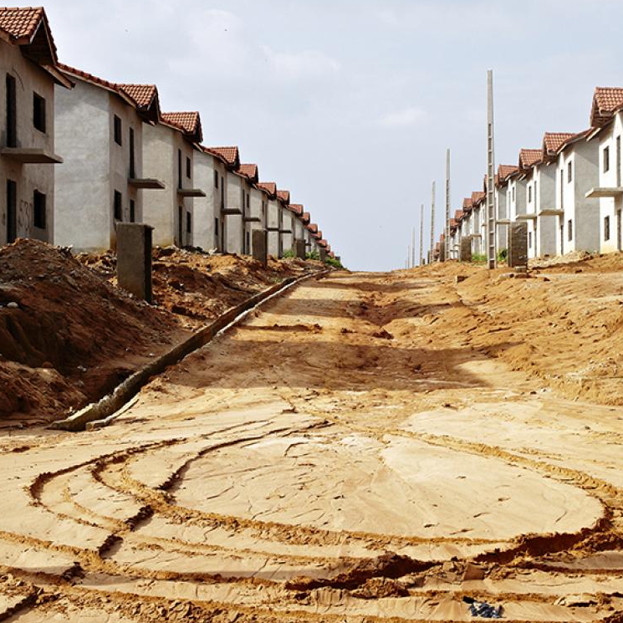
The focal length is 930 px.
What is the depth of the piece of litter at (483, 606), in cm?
377.7
